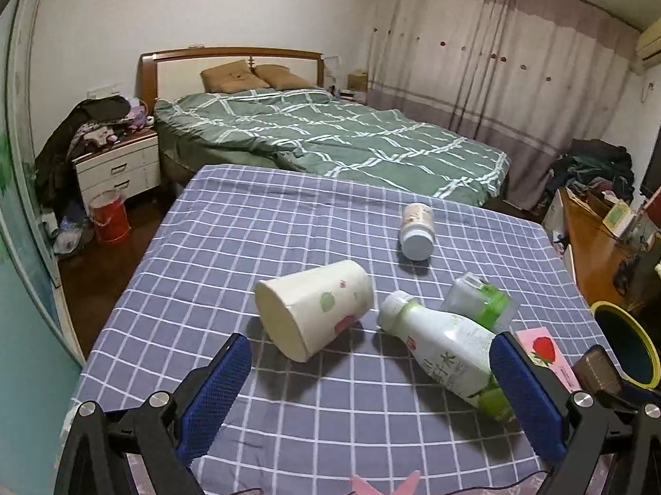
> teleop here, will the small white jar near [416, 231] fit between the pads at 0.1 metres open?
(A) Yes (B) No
(A)
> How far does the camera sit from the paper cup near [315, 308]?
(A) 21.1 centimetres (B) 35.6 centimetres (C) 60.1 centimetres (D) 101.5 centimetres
(A)
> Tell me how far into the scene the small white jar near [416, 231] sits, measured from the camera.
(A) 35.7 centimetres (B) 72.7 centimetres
(A)
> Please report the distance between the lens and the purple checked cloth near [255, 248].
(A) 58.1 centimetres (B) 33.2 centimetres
(B)
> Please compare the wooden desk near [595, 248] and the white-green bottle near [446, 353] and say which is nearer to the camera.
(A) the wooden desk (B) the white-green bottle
(B)
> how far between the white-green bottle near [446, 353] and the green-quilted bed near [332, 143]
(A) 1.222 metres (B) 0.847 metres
(A)
